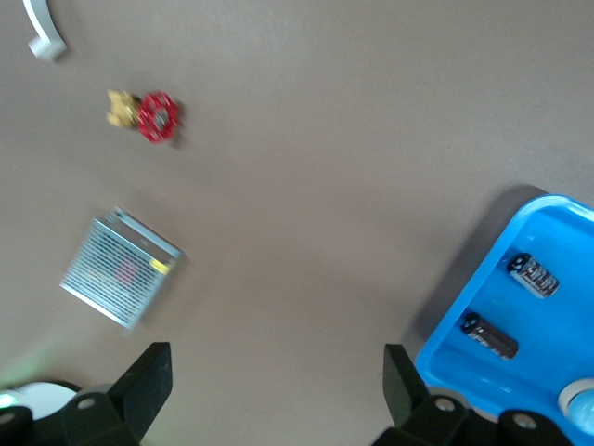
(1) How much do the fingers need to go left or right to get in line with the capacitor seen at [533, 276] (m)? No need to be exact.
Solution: For the capacitor seen at [533, 276]: 0.26 meters right.
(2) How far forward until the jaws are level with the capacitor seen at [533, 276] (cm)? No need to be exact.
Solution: About 22 centimeters.
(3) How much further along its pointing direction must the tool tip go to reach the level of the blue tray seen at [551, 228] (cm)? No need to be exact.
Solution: Around 24 centimeters forward.
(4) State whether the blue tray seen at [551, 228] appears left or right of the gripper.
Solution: Hmm, right.
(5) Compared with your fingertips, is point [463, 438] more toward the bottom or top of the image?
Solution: Point [463, 438] is nearer the bottom of the image than the fingertips.
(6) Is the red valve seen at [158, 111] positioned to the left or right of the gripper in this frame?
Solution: Left, judging by the image.
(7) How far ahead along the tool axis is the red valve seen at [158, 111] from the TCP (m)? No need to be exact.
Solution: That'd be 0.21 meters.
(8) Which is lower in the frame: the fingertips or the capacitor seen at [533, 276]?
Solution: The fingertips are lower in the frame.
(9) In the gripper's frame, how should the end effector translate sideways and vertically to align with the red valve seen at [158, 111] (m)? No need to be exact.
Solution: Move the gripper 0.13 meters left and 0.16 meters up.
